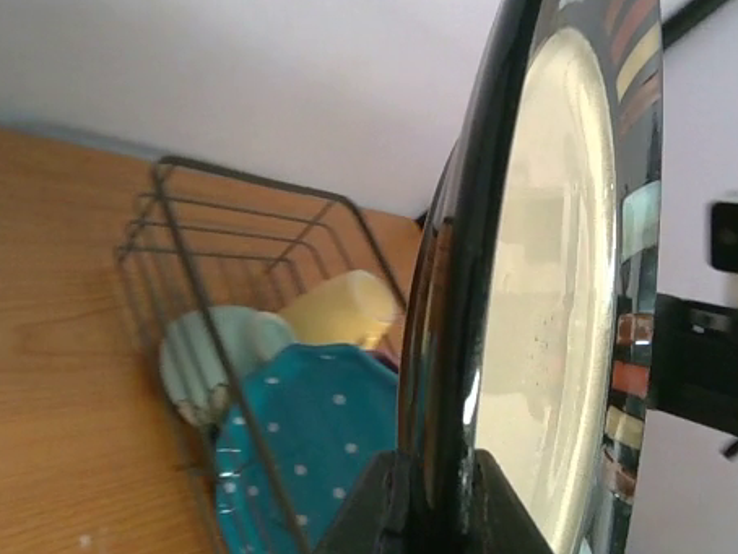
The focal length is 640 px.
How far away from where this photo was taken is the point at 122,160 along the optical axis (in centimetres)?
63.2

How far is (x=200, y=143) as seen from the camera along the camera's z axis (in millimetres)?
681

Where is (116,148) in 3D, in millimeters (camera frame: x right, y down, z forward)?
(-245, -125, 634)

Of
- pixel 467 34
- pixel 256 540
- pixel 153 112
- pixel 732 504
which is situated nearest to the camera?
pixel 256 540

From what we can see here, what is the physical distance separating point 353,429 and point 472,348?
1.190ft

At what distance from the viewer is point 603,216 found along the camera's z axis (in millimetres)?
209

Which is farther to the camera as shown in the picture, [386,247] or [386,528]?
[386,247]

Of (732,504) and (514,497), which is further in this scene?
(732,504)

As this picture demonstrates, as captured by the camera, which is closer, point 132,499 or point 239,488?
point 132,499

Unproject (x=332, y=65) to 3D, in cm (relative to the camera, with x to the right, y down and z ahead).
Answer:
(-3.7, -22.1, 66.2)

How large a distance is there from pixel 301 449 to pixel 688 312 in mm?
269

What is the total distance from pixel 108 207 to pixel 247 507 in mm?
294

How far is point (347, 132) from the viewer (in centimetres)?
77.8

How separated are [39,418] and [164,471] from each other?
9.2 cm

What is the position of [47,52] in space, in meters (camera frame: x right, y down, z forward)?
(-0.251, -0.176, 0.510)

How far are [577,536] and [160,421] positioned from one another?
363 millimetres

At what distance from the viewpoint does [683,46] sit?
0.87 m

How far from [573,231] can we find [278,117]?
55.1cm

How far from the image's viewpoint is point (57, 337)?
0.47 metres

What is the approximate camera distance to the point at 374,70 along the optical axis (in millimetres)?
695

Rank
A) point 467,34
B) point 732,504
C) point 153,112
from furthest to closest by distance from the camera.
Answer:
point 732,504
point 467,34
point 153,112

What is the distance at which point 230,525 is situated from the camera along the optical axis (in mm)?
471

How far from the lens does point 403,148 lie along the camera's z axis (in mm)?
871
